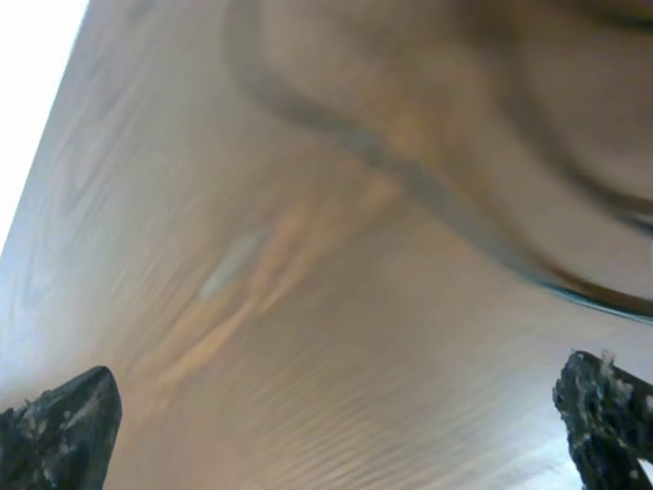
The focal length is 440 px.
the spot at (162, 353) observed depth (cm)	39.0
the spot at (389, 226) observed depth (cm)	23.4
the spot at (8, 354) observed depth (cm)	67.0
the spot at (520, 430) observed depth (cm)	20.2
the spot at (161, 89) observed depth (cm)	35.0
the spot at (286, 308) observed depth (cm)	28.8
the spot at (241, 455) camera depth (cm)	33.5
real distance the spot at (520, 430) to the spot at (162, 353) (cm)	30.1
